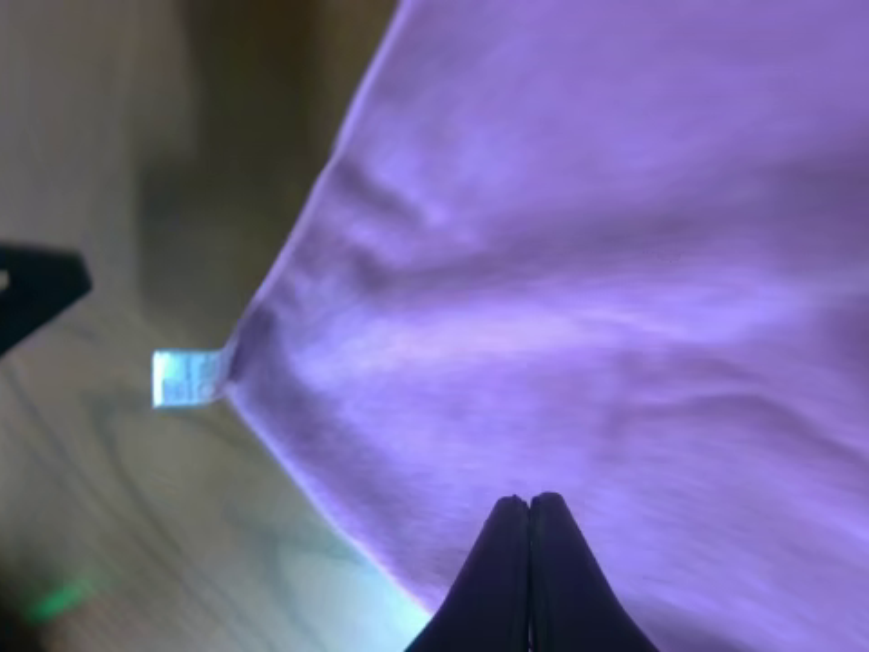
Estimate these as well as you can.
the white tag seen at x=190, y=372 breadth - 2.4 cm
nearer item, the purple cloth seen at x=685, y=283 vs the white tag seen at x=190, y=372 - The purple cloth
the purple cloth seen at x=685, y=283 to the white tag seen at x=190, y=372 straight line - 21.0 cm
